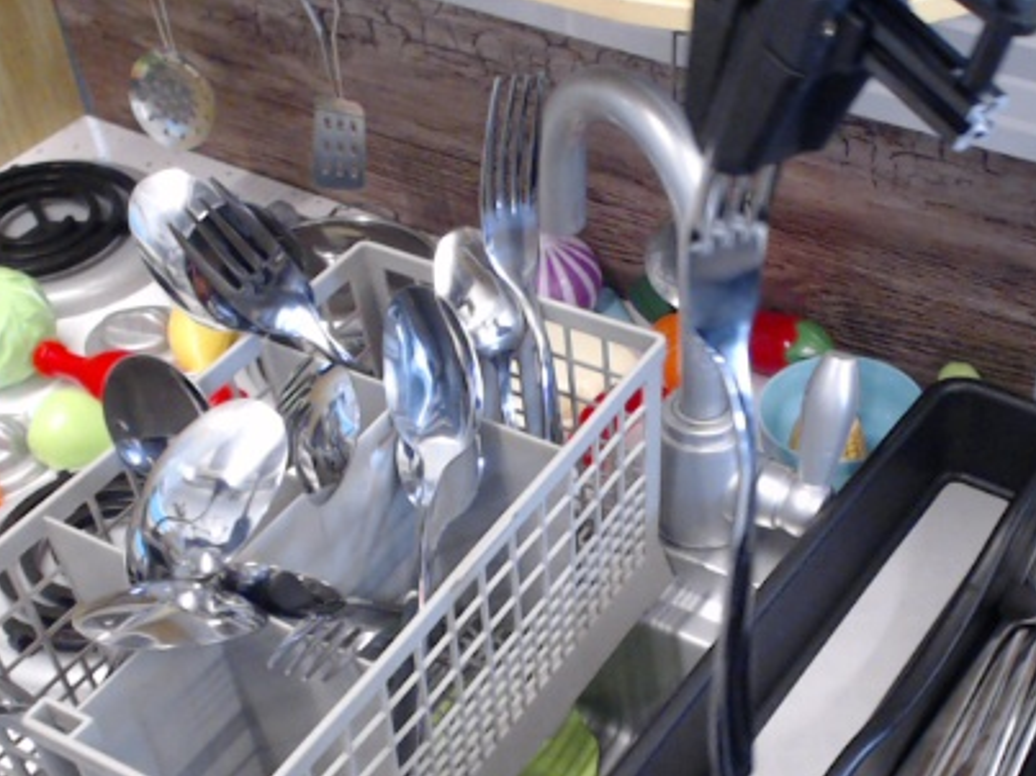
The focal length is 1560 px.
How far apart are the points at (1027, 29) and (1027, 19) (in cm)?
0.2
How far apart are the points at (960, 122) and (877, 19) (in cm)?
2.7
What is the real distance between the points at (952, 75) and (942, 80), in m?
0.003
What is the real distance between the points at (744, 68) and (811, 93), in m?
0.03
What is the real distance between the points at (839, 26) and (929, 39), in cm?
1.7
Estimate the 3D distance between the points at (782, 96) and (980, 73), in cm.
4.3
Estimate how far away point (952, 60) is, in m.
0.29
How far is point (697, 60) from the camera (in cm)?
32.6
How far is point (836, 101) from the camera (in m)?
0.33
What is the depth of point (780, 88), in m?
0.31
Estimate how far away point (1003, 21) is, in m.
0.27
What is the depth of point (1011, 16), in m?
0.27
